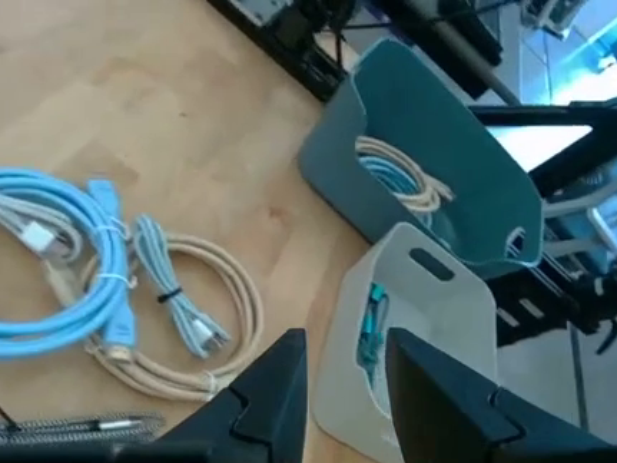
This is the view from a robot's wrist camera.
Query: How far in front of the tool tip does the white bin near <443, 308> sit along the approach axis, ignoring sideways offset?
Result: Approximately 35.5 centimeters.
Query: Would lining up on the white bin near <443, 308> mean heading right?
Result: Yes.
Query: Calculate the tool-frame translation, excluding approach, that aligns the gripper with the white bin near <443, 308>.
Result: Right by 14.1 centimeters; down by 16.1 centimeters.
